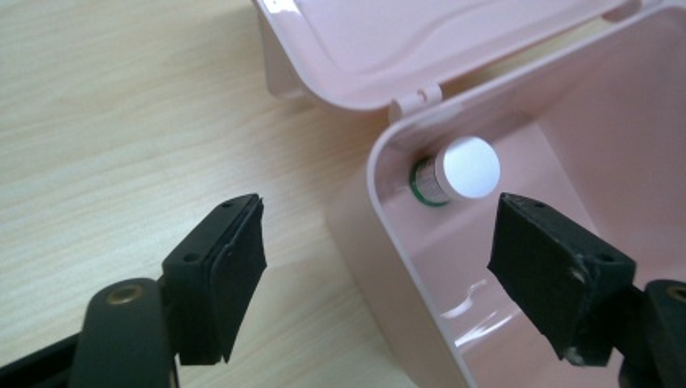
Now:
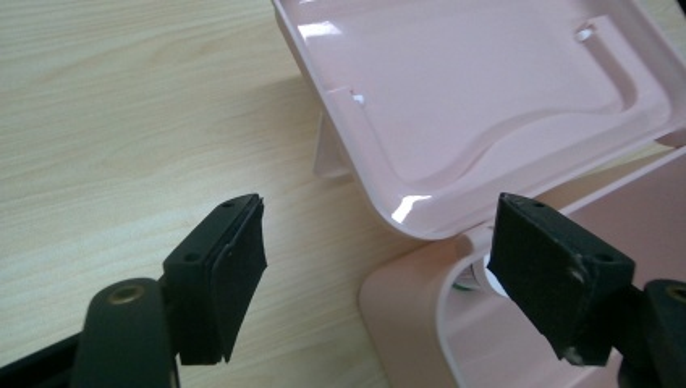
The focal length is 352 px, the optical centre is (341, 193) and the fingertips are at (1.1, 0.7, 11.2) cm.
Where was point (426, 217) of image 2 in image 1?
[363, 96]
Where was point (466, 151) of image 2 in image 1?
[408, 42]
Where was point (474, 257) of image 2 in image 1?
[406, 122]
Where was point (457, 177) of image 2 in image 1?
[395, 62]
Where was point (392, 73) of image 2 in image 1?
out of view
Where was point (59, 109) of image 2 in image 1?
[9, 48]
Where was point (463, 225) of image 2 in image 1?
[398, 95]
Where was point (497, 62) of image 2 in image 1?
out of view
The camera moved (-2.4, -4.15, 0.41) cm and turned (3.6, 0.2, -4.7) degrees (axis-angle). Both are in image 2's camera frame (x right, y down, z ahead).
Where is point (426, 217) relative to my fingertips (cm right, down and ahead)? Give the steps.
Match in image 1: (363, 96)
Lens distortion: small
Without the rotation = (363, 96) rotated by (-3.6, -0.2, 4.7) degrees = (368, 121)
Parallax in y = 121 - 217 = -96 px
Pixels from centre = 121 - 193 = -72 px
Depth = (focal length * move down - pixels from centre * move ahead) / parallax = (352 * (-4.15) - (-72) * 0.41) / (-96) = (-1460.8 - (-29.52)) / (-96) = -1431.28 / (-96) = 14.9 cm
Right of the camera = (x - centre x) * depth / focal length = (426 - 341) * 14.9 / 352 = 3.6 cm
Down from the camera = (y - centre y) * depth / focal length = (217 - 193) * 14.9 / 352 = 1.0 cm
Offset = (right, down, depth) - fingertips = (3.6, 1.0, 14.9) - (1.1, 0.7, 11.2) = (2.5, 0.3, 3.7) cm
Would the fingertips close on that exact spot? no
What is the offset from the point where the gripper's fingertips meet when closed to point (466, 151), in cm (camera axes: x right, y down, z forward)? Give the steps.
Match in image 1: (408, 42)
Lens distortion: small
Without the rotation = (408, 42) rotated by (-3.6, -0.2, 4.7) degrees = (416, 73)
Parallax in y = 73 - 151 = -78 px
Pixels from centre = 73 - 193 = -120 px
Depth = (focal length * move down - pixels from centre * move ahead) / parallax = (352 * (-4.15) - (-120) * 0.41) / (-78) = (-1460.8 - (-49.2)) / (-78) = -1411.6 / (-78) = 18.1 cm
Right of the camera = (x - centre x) * depth / focal length = (466 - 341) * 18.1 / 352 = 6.4 cm
Down from the camera = (y - centre y) * depth / focal length = (151 - 193) * 18.1 / 352 = -2.2 cm
Offset = (right, down, depth) - fingertips = (6.4, -2.2, 18.1) - (1.1, 0.7, 11.2) = (5.3, -2.9, 6.9) cm
Would the fingertips close on that exact spot? no
